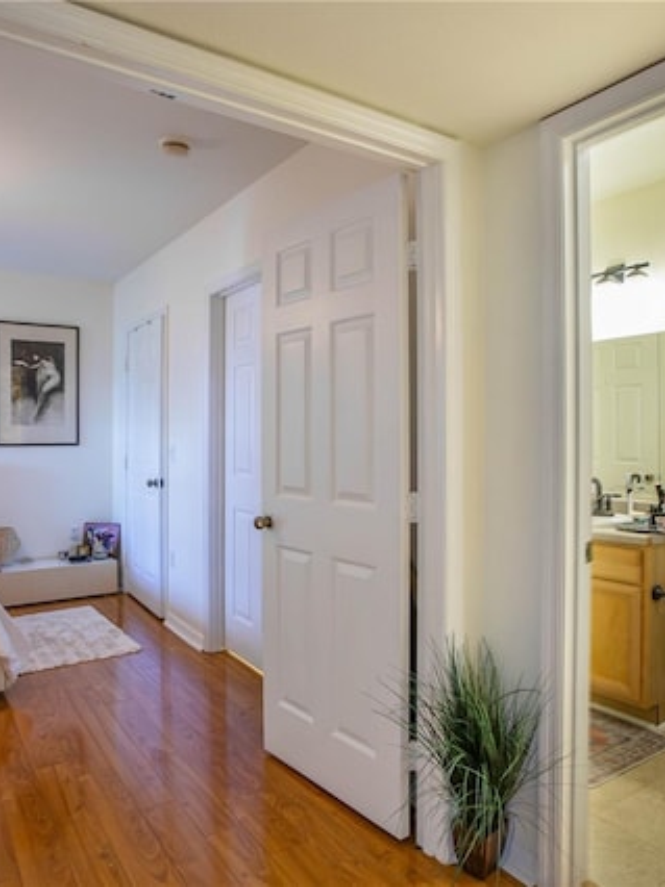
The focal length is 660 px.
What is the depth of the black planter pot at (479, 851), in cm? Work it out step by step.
Opposite edges: (451, 834), (508, 834)
Actual size ≈ 16.2 cm
Size in pixels = 508 - 451 = 57 px
Depth = focal length · actual size / size in pixels = 660 · 16.2 / 57 = 187.6 cm
